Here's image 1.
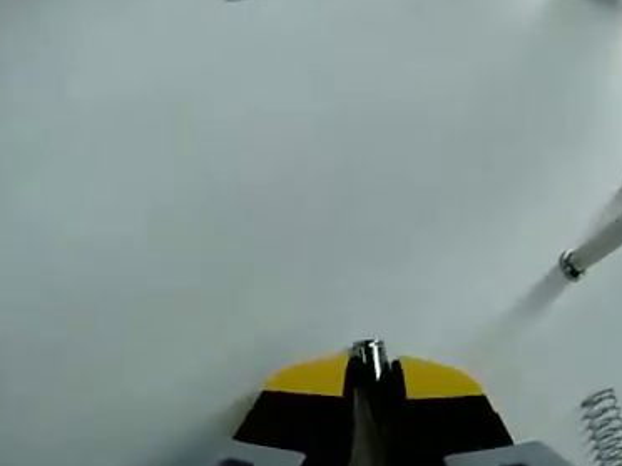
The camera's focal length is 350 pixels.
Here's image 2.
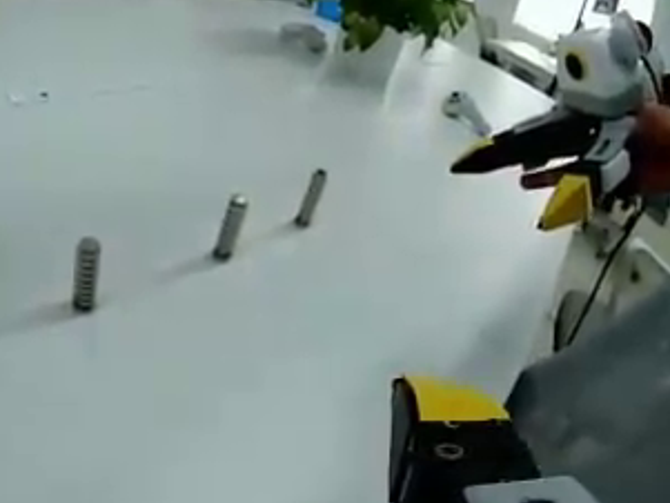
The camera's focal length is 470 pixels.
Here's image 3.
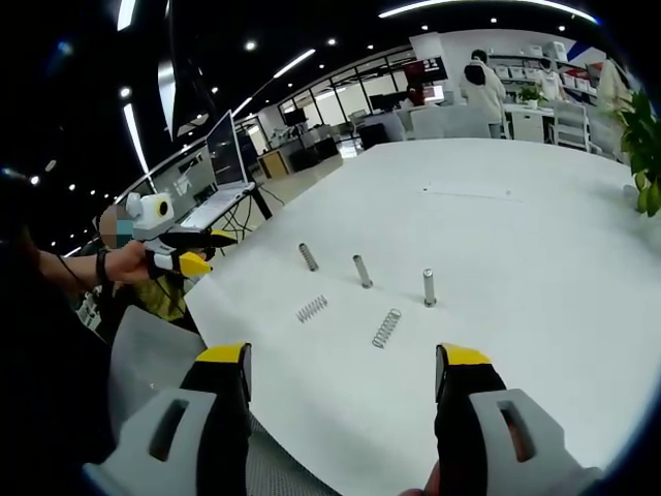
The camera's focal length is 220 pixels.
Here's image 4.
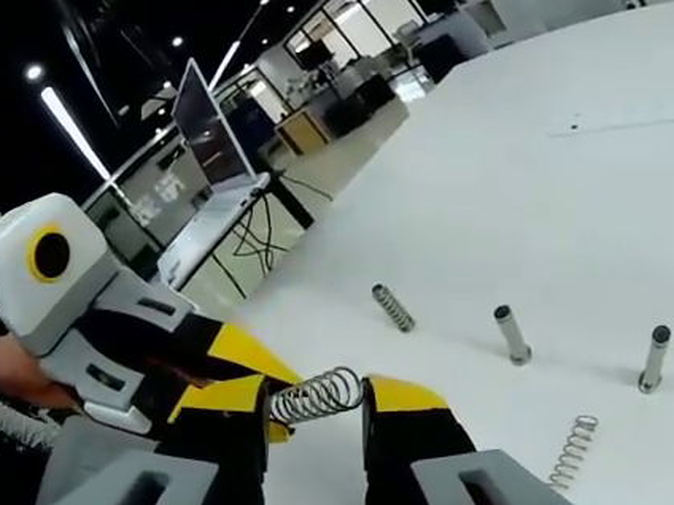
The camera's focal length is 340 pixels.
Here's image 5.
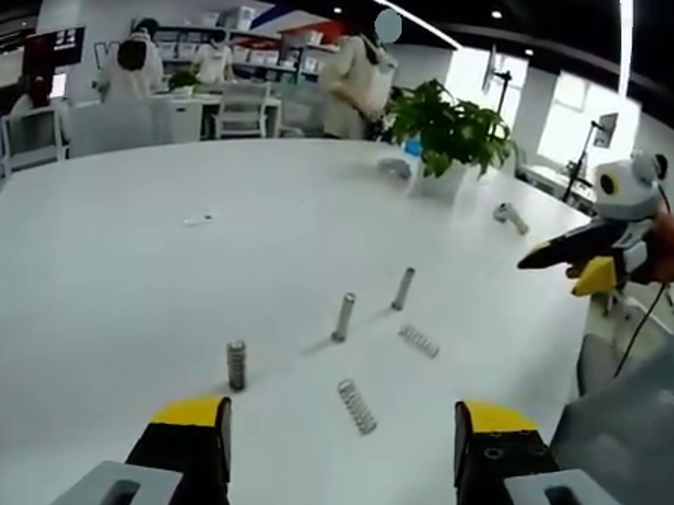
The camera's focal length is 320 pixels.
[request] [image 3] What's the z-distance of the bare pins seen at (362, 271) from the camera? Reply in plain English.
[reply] Around 31.5 cm.
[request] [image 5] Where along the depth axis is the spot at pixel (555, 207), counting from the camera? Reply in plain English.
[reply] Approximately 132.5 cm.
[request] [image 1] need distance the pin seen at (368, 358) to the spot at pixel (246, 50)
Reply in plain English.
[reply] Close to 20.4 cm.
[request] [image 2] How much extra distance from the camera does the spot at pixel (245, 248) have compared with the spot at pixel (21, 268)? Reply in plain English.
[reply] It's 11.7 cm deeper.
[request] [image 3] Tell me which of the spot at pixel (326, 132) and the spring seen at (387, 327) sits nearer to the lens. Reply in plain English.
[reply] Going with the spring seen at (387, 327).
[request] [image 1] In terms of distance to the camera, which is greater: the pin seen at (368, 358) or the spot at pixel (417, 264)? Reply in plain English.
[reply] The spot at pixel (417, 264), I'd say.
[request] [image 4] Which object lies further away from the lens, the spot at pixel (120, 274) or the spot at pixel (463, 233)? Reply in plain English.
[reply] The spot at pixel (463, 233), by depth.
